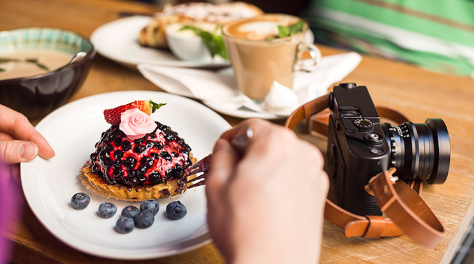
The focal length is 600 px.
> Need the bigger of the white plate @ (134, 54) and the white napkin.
the white plate
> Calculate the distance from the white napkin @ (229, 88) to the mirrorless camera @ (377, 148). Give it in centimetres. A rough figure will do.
27 cm
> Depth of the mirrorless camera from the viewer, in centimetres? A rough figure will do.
46 cm
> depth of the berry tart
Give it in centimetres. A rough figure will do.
51 cm
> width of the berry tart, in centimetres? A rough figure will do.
9 cm
